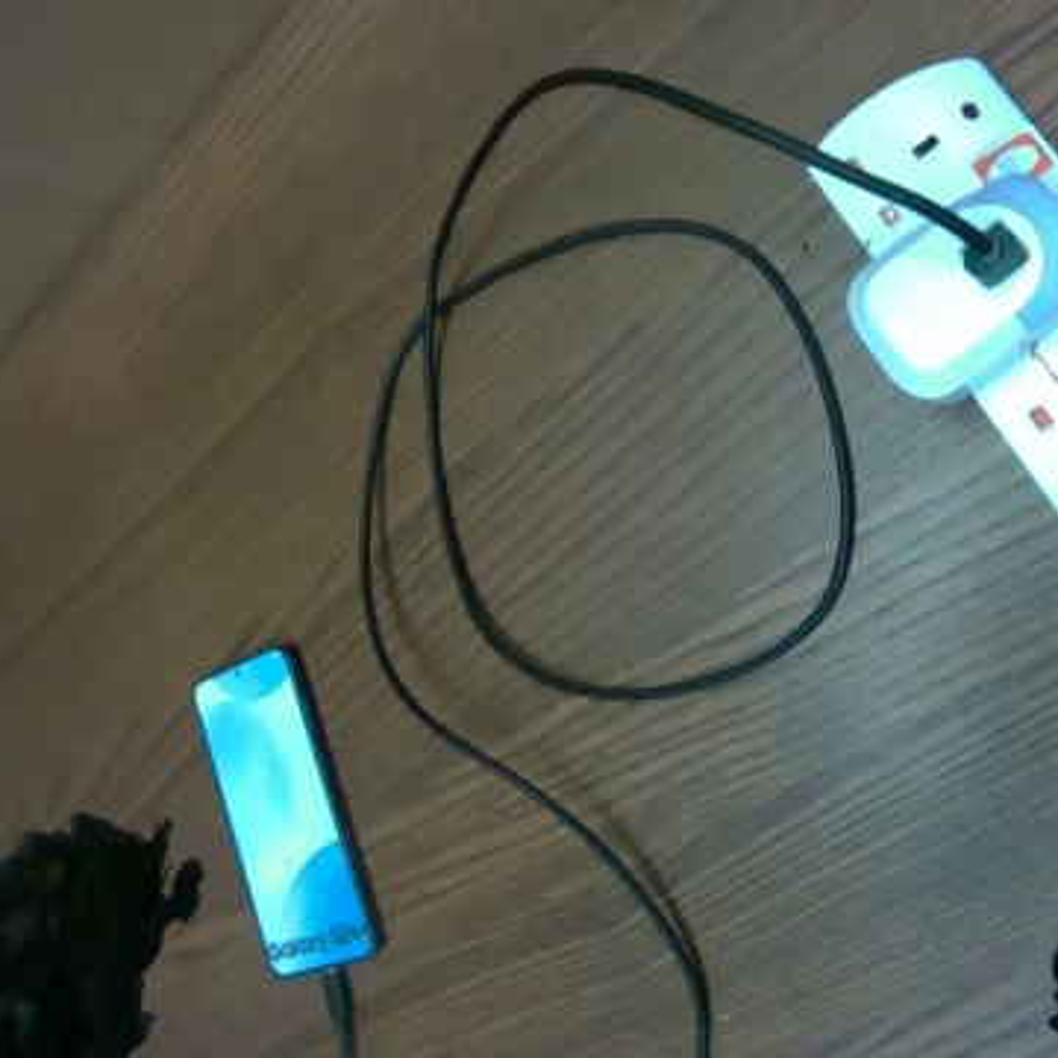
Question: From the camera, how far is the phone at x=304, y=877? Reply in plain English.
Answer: From where the picture was taken, the phone at x=304, y=877 is about 47.2 centimetres away.

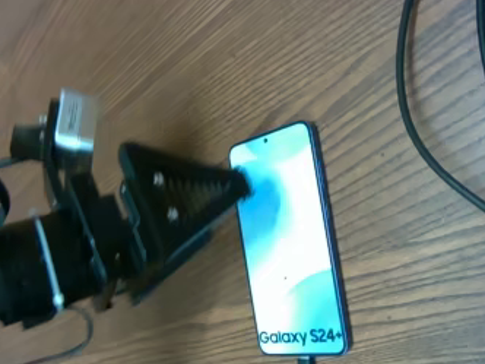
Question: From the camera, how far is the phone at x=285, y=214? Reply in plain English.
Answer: From where the picture was taken, the phone at x=285, y=214 is about 33.1 centimetres away.

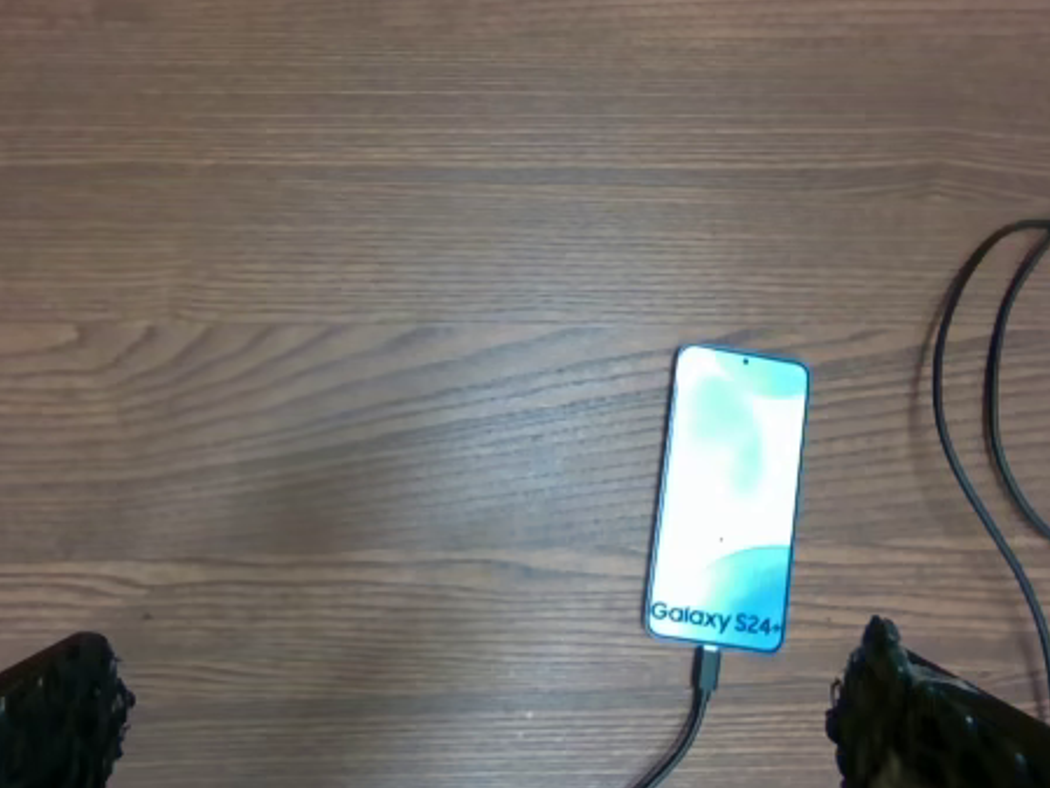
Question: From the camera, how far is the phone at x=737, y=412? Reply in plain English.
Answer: From where the picture was taken, the phone at x=737, y=412 is about 41.2 centimetres away.

